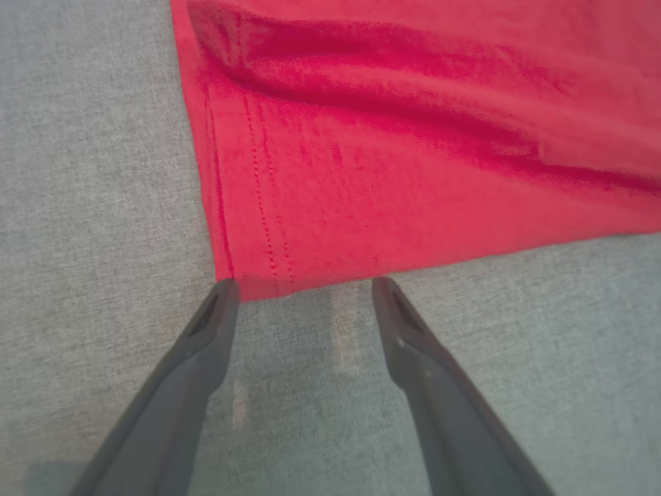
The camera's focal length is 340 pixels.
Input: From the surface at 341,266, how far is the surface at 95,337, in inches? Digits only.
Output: 3.4
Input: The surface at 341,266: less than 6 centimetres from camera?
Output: no
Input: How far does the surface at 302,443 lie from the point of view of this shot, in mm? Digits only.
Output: 117
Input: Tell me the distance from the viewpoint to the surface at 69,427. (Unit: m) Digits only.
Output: 0.103
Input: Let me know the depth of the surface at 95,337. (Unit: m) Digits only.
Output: 0.108
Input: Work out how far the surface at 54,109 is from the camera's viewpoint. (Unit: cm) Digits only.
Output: 12.0
